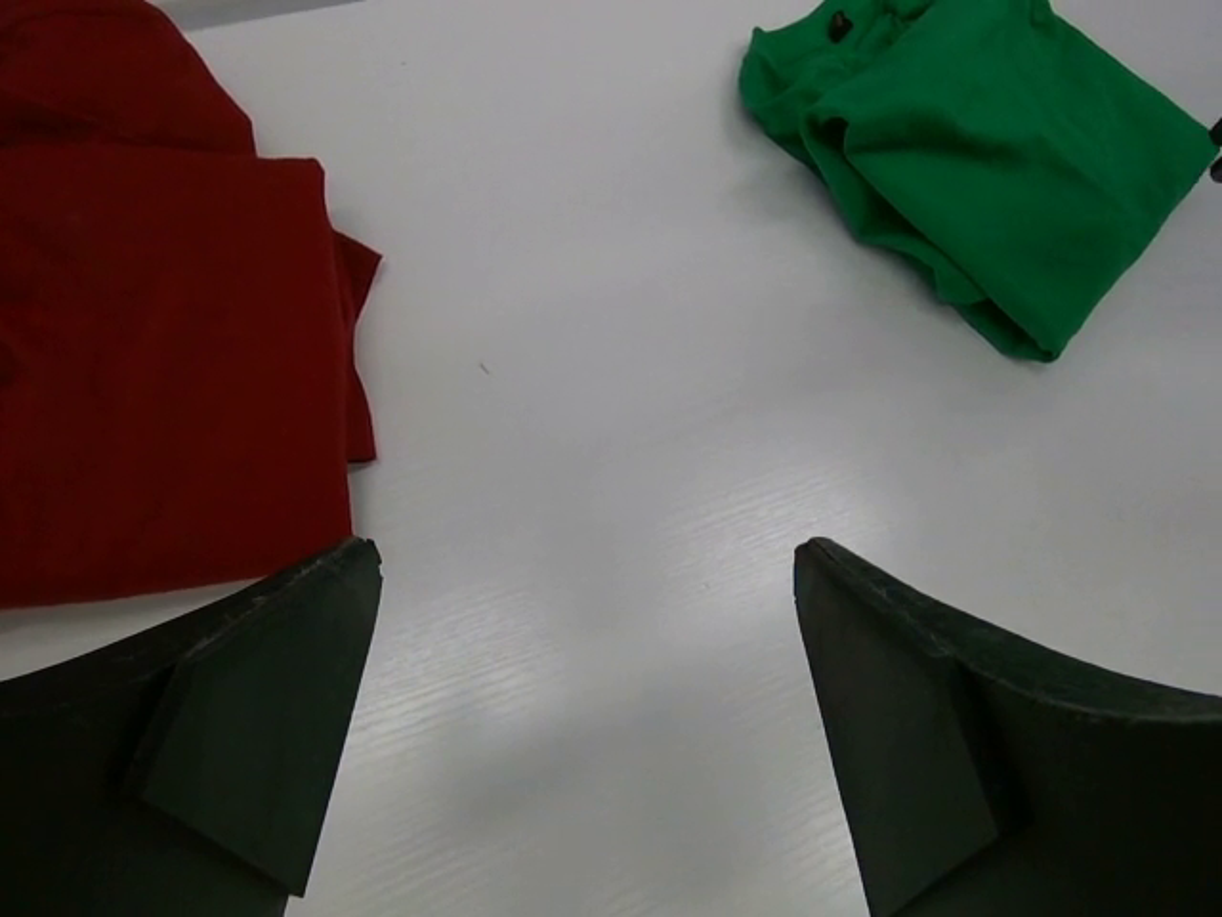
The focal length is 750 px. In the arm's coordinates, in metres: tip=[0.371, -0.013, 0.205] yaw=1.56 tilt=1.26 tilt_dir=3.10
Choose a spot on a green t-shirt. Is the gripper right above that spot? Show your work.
Green t-shirt: pixel (974, 153)
Spot straight below the gripper: (561, 661)
Error right in the picture ≈ 0.208 m
Error up in the picture ≈ 0.254 m
Picture right, in the arm's axes = (cos(yaw), sin(yaw)) = (cos(1.56), sin(1.56)) = (0.011, 1.000)
Picture up, in the arm's axes = (-sin(yaw), cos(yaw)) = (-1.000, 0.011)
Move = error right × picture right + error up × picture up = 0.208 × (0.011, 1.000) + 0.254 × (-1.000, 0.011) = (-0.252, 0.211) m
New position = tip + move = (0.371, -0.013) + (-0.252, 0.211) = (0.119, 0.198) m
Length of the move = √((-0.252)² + 0.211²) = 0.329 m
Lined up (within 0.02 m)? 0.329 ≥ 0.02, so no
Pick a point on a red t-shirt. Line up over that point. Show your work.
Red t-shirt: pixel (153, 325)
Spot straight below the gripper: (561, 661)
Error right in the picture ≈ -0.164 m
Error up in the picture ≈ 0.117 m
Picture right, in the arm's axes = (cos(yaw), sin(yaw)) = (cos(1.56), sin(1.56)) = (0.011, 1.000)
Picture up, in the arm's axes = (-sin(yaw), cos(yaw)) = (-1.000, 0.011)
Move = error right × picture right + error up × picture up = -0.164 × (0.011, 1.000) + 0.117 × (-1.000, 0.011) = (-0.119, -0.163) m
New position = tip + move = (0.371, -0.013) + (-0.119, -0.163) = (0.252, -0.176) m
Length of the move = √((-0.119)² + (-0.163)²) = 0.202 m
Already lined up (within 0.02 m)? 0.202 ≥ 0.02, so no
